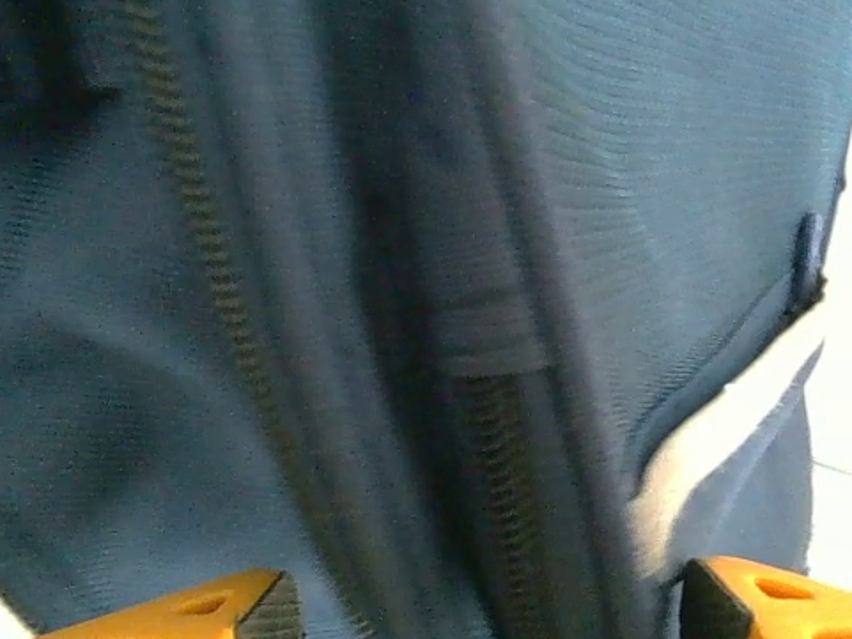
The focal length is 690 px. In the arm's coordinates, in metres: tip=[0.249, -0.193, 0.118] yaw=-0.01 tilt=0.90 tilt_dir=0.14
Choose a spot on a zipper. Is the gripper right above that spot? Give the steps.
Zipper: pixel (503, 454)
Where the gripper would land: (484, 592)
Offset right in the picture ~ 0.003 m
Offset up in the picture ~ 0.021 m
Picture right, in the arm's axes = (cos(yaw), sin(yaw)) = (cos(-0.01), sin(-0.01)) = (1.000, -0.010)
Picture up, in the arm's axes = (-sin(yaw), cos(yaw)) = (0.010, 1.000)
Move = offset right * picture right + offset up * picture up = 0.003 * (1.000, -0.010) + 0.021 * (0.010, 1.000) = (0.003, 0.021) m
Goal = tip + move = (0.249, -0.193) + (0.003, 0.021) = (0.252, -0.172) m
Length of the move = sqrt(0.003**2 + 0.021**2) = 0.021 m
Lined up (within 0.02 m)? 0.021 >= 0.02, so no
